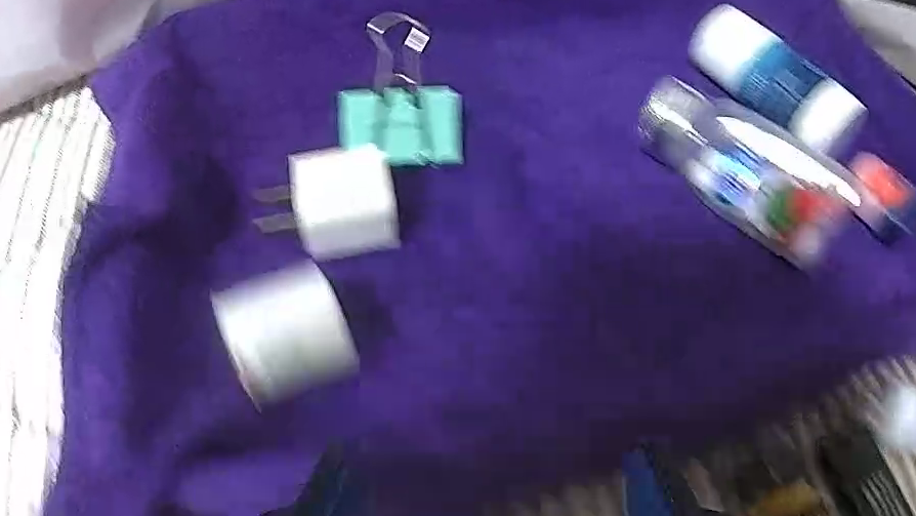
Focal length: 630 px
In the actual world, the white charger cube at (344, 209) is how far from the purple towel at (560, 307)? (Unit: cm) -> 7.2
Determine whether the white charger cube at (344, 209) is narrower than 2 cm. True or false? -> False
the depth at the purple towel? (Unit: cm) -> 19.5
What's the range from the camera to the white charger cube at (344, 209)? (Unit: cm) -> 18.1
